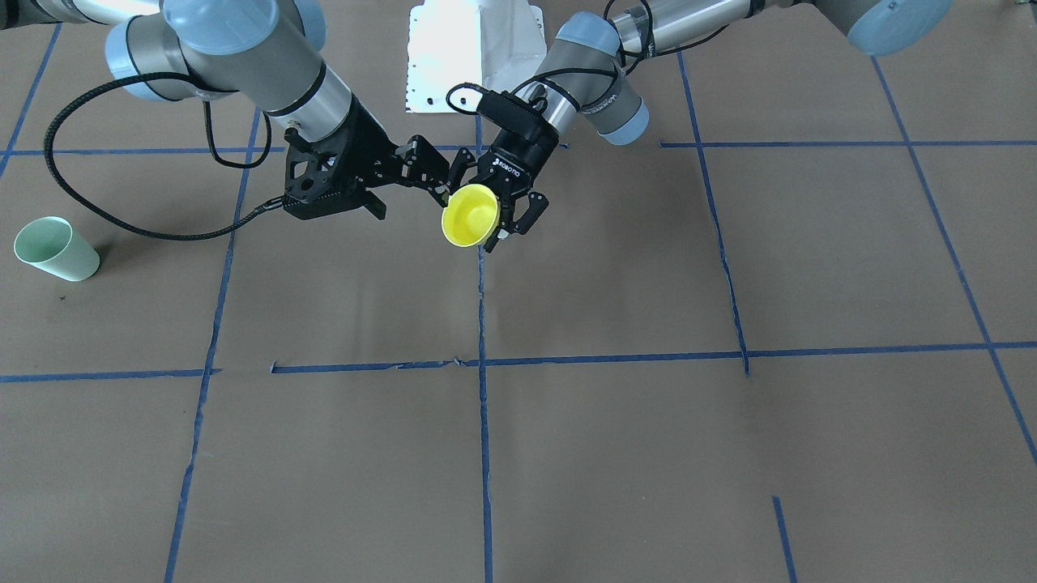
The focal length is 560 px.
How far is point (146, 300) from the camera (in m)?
0.85
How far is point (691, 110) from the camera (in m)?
1.06
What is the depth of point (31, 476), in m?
0.75
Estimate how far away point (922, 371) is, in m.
0.85
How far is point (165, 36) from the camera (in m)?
0.47
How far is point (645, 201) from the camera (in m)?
0.97
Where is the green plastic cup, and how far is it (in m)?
(49, 243), 0.832 m
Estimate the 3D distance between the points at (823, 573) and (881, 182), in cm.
68.4
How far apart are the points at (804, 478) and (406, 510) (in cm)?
55.3
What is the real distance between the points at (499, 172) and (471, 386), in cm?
30.8
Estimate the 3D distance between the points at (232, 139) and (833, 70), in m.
1.15
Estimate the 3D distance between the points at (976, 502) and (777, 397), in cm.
29.4
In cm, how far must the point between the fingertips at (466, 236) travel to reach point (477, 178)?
7.9
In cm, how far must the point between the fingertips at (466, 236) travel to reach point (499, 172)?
9.7
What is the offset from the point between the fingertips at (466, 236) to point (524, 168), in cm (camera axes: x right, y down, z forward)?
7.9, -8.7, -2.5
